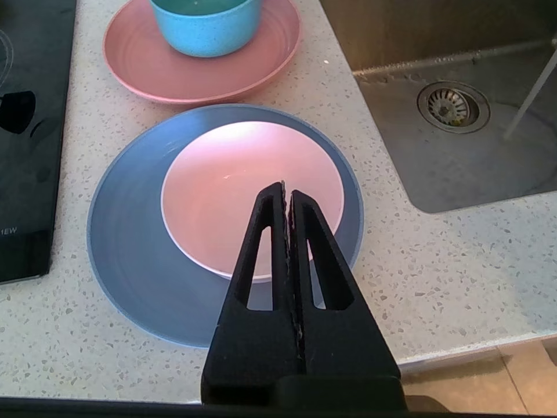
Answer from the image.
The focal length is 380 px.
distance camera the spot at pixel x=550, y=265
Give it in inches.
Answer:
11.2
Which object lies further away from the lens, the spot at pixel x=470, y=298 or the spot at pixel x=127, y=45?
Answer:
spot at pixel x=127, y=45
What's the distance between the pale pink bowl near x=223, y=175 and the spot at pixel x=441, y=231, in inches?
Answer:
6.8
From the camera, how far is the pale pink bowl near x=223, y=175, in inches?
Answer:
11.3
